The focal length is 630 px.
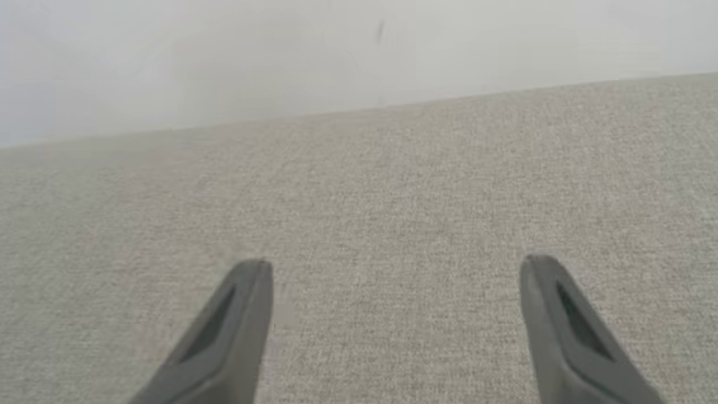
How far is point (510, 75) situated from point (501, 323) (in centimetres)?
38.0

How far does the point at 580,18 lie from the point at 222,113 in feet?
1.070

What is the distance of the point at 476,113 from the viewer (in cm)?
34.2

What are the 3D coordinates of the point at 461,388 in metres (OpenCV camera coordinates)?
(0.029, 0.052, 0.169)

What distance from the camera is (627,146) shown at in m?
0.271

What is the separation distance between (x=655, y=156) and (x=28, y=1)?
21.60 inches

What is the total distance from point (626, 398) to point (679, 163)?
0.669ft

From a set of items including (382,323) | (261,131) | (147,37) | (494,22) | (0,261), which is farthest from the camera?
(147,37)

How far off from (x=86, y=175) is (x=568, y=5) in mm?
371

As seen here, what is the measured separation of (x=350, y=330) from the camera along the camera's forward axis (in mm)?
199

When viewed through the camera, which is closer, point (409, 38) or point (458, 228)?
point (458, 228)

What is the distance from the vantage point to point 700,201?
0.726ft

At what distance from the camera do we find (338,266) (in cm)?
23.0

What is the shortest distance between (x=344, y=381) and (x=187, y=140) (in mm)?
246

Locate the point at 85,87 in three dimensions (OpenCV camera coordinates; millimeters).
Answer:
(-252, -105, 614)

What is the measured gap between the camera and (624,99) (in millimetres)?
325

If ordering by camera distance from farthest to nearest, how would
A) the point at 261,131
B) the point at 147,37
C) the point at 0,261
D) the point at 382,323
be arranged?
the point at 147,37, the point at 261,131, the point at 0,261, the point at 382,323

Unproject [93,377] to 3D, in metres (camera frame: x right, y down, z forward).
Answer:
(-0.086, 0.058, 0.206)

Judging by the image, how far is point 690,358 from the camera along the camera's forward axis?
0.161 meters

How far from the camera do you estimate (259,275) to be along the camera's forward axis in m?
0.106

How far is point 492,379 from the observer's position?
17.0 centimetres

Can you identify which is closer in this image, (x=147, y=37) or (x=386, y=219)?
(x=386, y=219)

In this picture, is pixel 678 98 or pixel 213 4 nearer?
pixel 678 98
